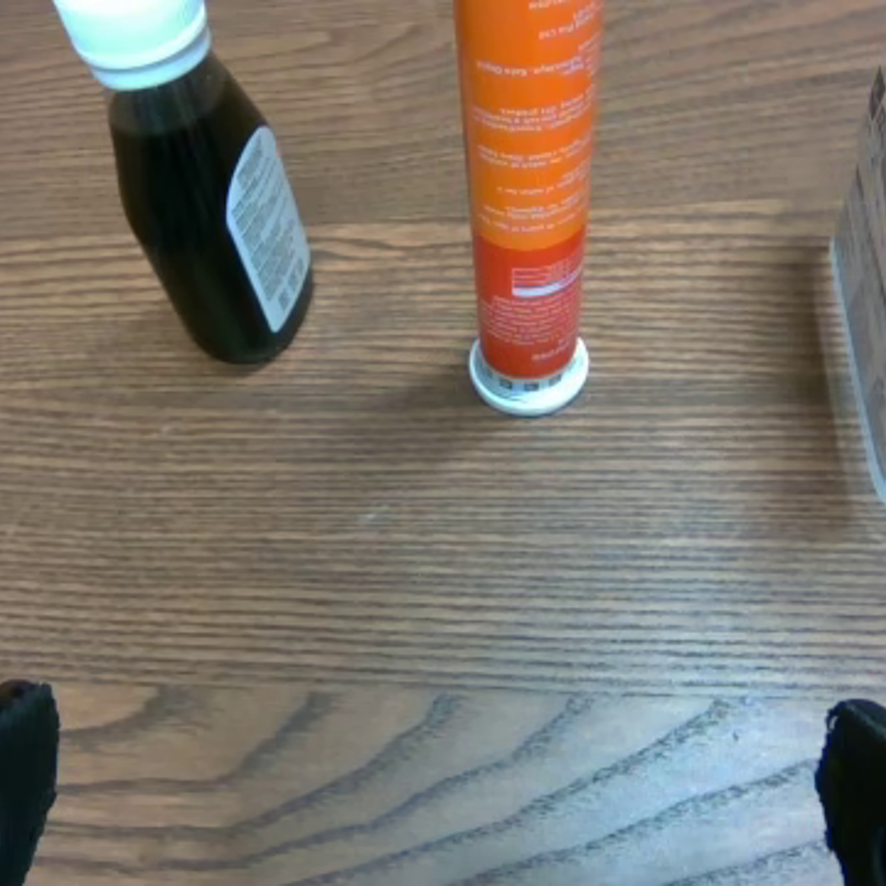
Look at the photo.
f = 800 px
Question: If the white cap @ 129,40 is dragged toward the orange tube, which side of the white cap @ 129,40 leads, right or left?
Answer: right

Question: The white cap @ 129,40 never gets reached by a sideways scan starting at the image centre if the scan goes which way, right or left?
Answer: right

